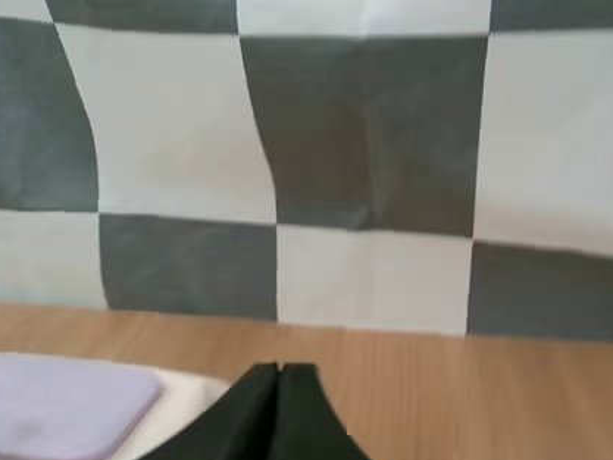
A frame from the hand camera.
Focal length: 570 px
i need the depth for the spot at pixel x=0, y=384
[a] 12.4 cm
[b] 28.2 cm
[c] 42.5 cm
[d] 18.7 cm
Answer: b
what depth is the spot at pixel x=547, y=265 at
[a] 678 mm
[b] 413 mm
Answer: b
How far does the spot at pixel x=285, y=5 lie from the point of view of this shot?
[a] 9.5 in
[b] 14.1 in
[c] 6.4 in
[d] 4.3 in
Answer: b
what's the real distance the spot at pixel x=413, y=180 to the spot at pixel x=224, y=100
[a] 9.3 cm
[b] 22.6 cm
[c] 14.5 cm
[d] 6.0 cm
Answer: c
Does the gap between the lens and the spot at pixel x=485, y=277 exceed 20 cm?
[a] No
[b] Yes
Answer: b
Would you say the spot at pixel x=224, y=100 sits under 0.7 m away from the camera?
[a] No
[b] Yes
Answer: b
